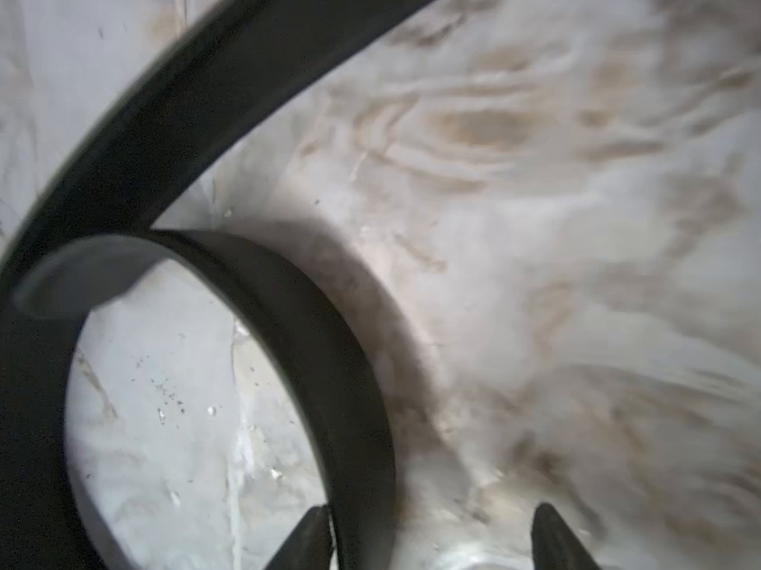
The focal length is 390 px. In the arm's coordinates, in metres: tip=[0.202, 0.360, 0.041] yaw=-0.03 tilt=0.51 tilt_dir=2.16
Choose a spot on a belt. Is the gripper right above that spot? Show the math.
Belt: pixel (352, 381)
Where the gripper would land: (459, 480)
Gap right in the picture ≈ -0.030 m
Gap up in the picture ≈ 0.029 m
Picture right, in the arm's axes = (cos(yaw), sin(yaw)) = (cos(-0.03), sin(-0.03)) = (1.000, -0.030)
Picture up, in the arm's axes = (-sin(yaw), cos(yaw)) = (0.030, 1.000)
Move = gap right × picture right + gap up × picture up = -0.030 × (1.000, -0.030) + 0.029 × (0.030, 1.000) = (-0.029, 0.030) m
New position = tip + move = (0.202, 0.360) + (-0.029, 0.030) = (0.173, 0.390) m
Distance to move = √((-0.029)² + 0.030²) = 0.042 m
Lined up (within 0.02 m)? 0.042 ≥ 0.02, so no
